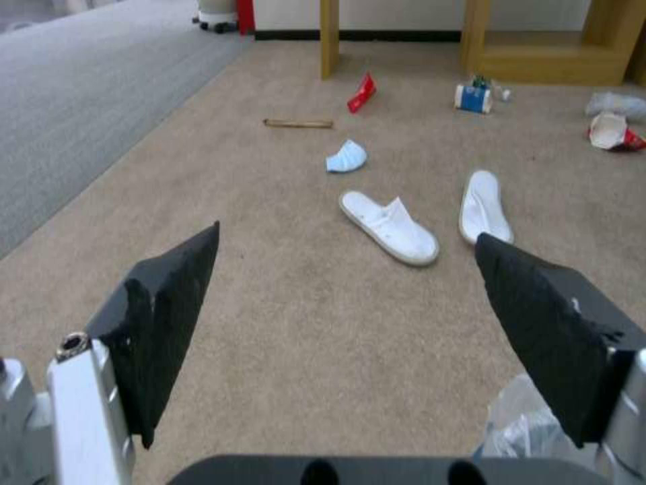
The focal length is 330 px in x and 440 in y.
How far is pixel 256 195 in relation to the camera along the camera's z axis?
871 millimetres

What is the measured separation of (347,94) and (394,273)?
0.850 m

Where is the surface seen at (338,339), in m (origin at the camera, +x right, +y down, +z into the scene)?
(0.023, 0.120, 0.565)

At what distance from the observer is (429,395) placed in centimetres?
49.3

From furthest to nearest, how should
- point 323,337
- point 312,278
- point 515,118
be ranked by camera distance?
point 515,118 → point 312,278 → point 323,337

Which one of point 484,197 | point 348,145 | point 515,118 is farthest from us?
point 515,118

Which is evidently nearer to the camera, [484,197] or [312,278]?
[312,278]

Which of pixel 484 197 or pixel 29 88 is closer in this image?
pixel 484 197

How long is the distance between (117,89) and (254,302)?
4.600ft

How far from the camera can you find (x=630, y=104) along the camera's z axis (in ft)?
3.426

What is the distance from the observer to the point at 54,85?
1614 millimetres

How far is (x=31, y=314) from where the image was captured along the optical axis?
62.5 centimetres

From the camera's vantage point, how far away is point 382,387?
0.504 metres

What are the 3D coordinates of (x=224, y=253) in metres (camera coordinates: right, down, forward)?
(-0.223, 0.012, 0.727)

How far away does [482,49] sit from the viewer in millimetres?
1356

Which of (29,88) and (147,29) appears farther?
(147,29)

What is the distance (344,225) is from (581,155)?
737 mm

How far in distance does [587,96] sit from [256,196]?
1288 millimetres

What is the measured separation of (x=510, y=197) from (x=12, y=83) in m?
2.330

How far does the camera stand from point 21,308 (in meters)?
0.637

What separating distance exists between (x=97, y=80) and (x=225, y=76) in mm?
675

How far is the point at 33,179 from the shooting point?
3.242ft

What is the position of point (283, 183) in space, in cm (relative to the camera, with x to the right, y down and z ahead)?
(-11.4, -13.1, 90.7)
